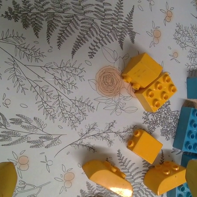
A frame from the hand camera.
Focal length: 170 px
Operator: What's the span of the curved orange-yellow lego seen at (106, 178) along its longest direction?
Robot: Approx. 6.4 cm
Operator: Is the curved orange-yellow lego seen at (106, 178)'s width bigger than 1 cm? Reply YES or NO.
Robot: YES
Operator: camera to the curved orange-yellow lego seen at (106, 178) distance pls
Robot: Approx. 19.3 cm
